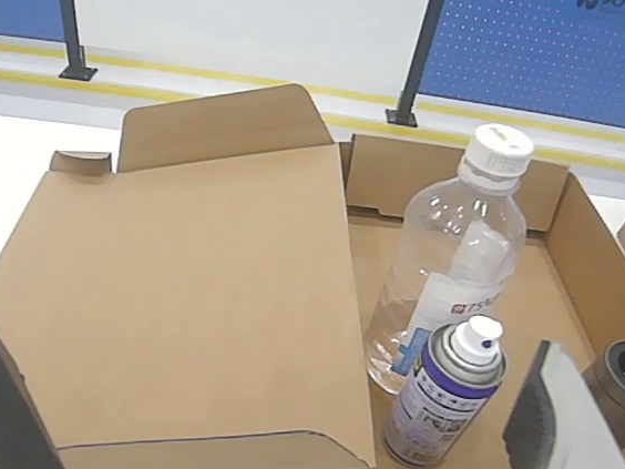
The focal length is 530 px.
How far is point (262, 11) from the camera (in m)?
2.119
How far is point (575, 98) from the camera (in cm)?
227.1
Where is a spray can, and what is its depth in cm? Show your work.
Position in the image: (457, 376)
Endpoints: (412, 372), (481, 408)
Span in pixels = √((481 − 412)² + (408 − 372)²) = 78 px
Real span ≈ 3.9 cm
Depth = focal length × real span ÷ span in pixels = 530 × 3.9 ÷ 78 = 26.5 cm
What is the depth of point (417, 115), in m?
2.357
